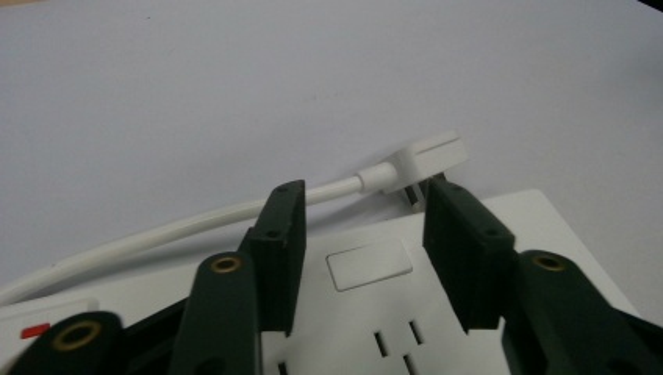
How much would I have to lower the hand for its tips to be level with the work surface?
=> The tips are 4.4cm up.
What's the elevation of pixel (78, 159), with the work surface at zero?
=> Its height is 0.0cm.
